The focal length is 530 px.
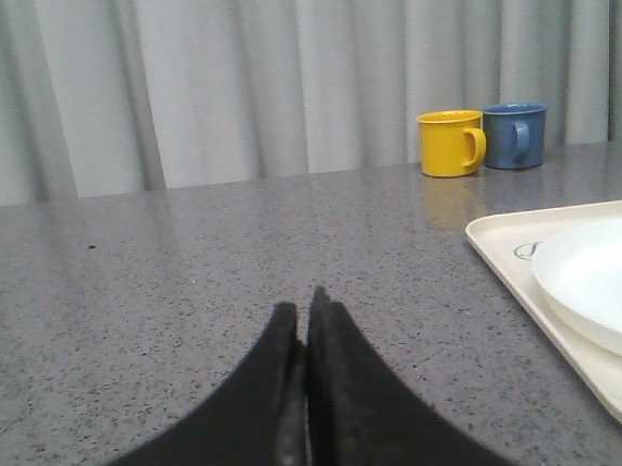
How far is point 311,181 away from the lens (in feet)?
2.25

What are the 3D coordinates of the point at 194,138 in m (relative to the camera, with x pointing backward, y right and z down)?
(-0.699, -0.153, -0.124)

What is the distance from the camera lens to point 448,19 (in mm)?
659

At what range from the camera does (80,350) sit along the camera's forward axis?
0.34m

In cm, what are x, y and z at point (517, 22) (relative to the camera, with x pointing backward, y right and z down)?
(-65.4, 25.4, -25.9)

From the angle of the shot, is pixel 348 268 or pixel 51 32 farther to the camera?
pixel 51 32

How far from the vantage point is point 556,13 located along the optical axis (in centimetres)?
66.2

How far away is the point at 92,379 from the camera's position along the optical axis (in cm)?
30.7

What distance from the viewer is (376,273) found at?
396mm

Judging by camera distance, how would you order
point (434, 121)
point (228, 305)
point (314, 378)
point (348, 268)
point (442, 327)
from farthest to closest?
point (434, 121) > point (348, 268) > point (228, 305) > point (442, 327) > point (314, 378)

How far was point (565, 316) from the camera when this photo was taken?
0.937 ft

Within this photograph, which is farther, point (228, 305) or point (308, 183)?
point (308, 183)

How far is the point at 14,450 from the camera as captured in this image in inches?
10.15

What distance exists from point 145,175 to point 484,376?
0.58 meters

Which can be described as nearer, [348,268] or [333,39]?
[348,268]

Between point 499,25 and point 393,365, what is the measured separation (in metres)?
0.54

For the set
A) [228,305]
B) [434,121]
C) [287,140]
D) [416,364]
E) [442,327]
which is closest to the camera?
[416,364]

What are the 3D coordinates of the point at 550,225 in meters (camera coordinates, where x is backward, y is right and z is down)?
(-0.439, 0.196, -0.006)

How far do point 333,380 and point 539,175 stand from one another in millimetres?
573

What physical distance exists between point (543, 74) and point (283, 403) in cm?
71.5

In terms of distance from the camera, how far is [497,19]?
669 mm

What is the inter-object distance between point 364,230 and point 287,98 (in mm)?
281

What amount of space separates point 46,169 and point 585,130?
2.372 feet
